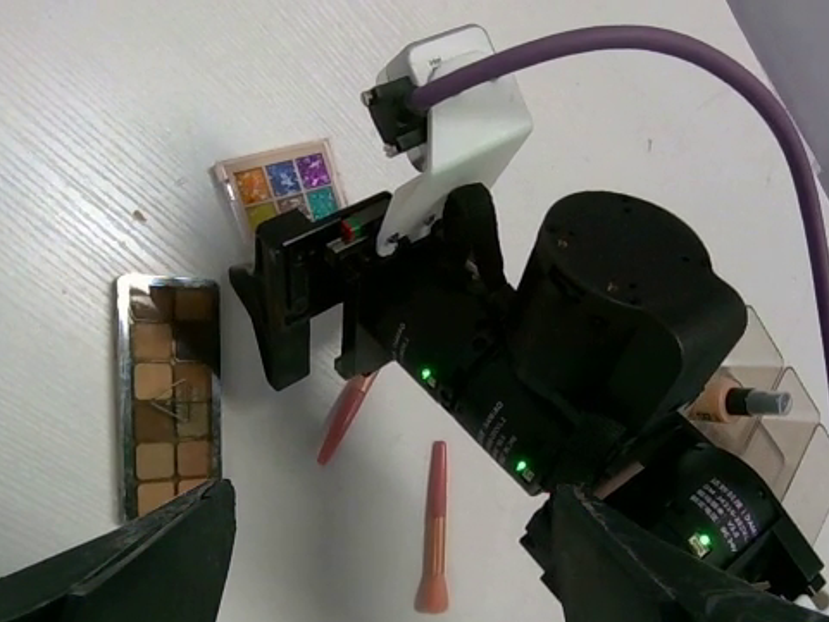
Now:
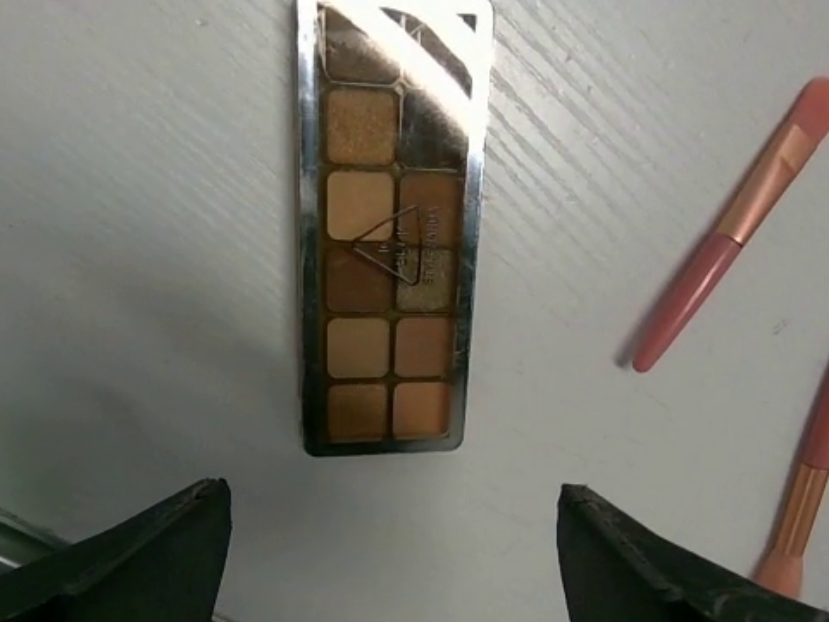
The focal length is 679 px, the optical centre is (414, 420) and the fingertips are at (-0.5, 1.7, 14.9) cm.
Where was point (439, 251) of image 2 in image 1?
[200, 404]
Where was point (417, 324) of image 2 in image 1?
[190, 445]
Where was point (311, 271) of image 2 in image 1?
[127, 416]
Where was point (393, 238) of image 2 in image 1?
[173, 397]
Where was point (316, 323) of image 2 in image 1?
[129, 447]
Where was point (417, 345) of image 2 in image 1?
[191, 457]
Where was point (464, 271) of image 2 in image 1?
[215, 413]
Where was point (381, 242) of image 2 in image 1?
[167, 399]
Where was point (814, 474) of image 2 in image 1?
[439, 521]
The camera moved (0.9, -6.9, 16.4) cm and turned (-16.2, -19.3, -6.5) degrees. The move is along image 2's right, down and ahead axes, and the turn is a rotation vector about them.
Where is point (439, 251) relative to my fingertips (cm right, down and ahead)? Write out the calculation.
Match in image 1: (200, 404)
Lens distortion: small
With the camera's turn undone = (200, 404) rotated by (16.2, 19.3, 6.5) degrees = (446, 198)
Shift in y = 198 - 251 = -53 px
Pixels from centre = 198 - 420 = -222 px
Depth = (focal length * move down - pixels from centre * move ahead) / shift = (679 * (-6.9) - (-222) * 16.4) / (-53) = (-4685.1 - (-3640.8)) / (-53) = -1044.3 / (-53) = 19.7 cm
Right of the camera = (x - centre x) * depth / focal length = (439 - 414) * 19.7 / 679 = 0.7 cm
Down from the camera = (y - centre y) * depth / focal length = (251 - 420) * 19.7 / 679 = -4.9 cm
Offset = (right, down, depth) - fingertips = (0.7, -4.9, 19.7) - (-0.5, 1.7, 14.9) = (1.2, -6.6, 4.8) cm
Between the fingers? no
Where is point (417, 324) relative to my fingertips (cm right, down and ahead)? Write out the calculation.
Match in image 1: (190, 445)
Lens distortion: small
With the camera's turn undone = (190, 445) rotated by (16.2, 19.3, 6.5) degrees = (434, 239)
Shift in y = 239 - 324 = -85 px
Pixels from centre = 239 - 420 = -181 px
Depth = (focal length * move down - pixels from centre * move ahead) / shift = (679 * (-6.9) - (-181) * 16.4) / (-85) = (-4685.1 - (-2968.4)) / (-85) = -1716.7 / (-85) = 20.2 cm
Right of the camera = (x - centre x) * depth / focal length = (417 - 414) * 20.2 / 679 = 0.1 cm
Down from the camera = (y - centre y) * depth / focal length = (324 - 420) * 20.2 / 679 = -2.9 cm
Offset = (right, down, depth) - fingertips = (0.1, -2.9, 20.2) - (-0.5, 1.7, 14.9) = (0.6, -4.6, 5.3) cm
Between the fingers? no
